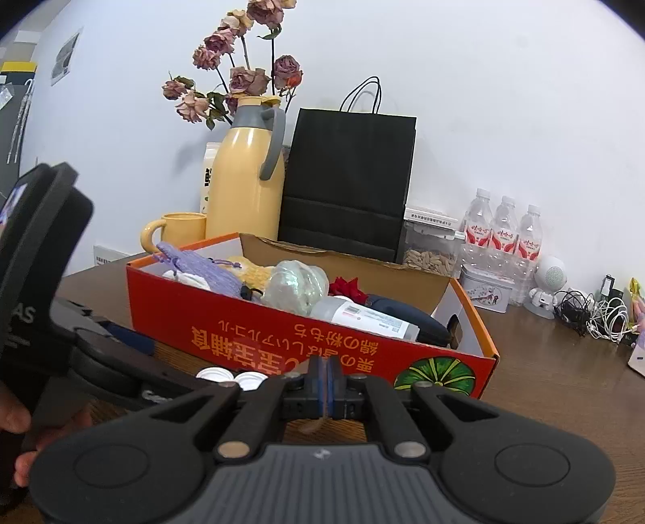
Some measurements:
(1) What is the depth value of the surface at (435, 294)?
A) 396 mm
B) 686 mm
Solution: A
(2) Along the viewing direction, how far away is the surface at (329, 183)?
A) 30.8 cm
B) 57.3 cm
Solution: B
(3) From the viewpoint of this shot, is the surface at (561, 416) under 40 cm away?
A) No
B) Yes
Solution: B
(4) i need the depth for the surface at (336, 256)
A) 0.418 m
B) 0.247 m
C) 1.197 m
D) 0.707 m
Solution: A
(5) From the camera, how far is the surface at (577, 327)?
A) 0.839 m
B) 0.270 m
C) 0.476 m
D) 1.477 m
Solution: C
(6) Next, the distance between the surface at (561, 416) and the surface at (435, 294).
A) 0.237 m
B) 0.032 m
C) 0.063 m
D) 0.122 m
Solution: A
